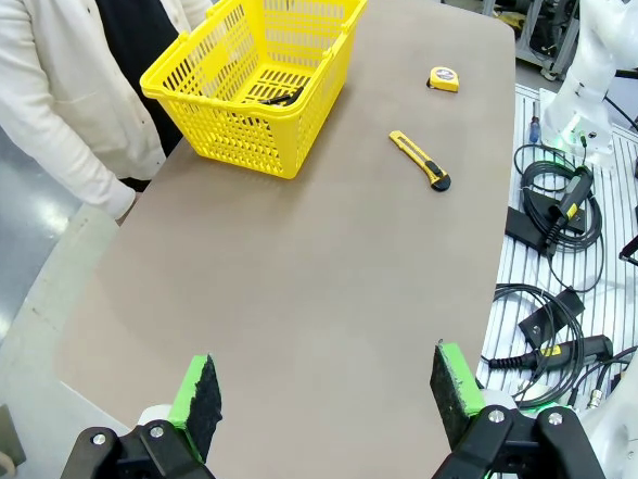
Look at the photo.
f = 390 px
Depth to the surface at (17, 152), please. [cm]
Around 201.8 centimeters.
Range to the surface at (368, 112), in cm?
It's about 71.1 centimeters away.
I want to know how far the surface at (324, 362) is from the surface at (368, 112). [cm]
It's about 46.1 centimeters.
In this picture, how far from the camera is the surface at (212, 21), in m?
Its depth is about 0.589 meters.
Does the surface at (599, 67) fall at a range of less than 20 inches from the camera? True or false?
false
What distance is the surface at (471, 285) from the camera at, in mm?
About 543 millimeters from the camera.
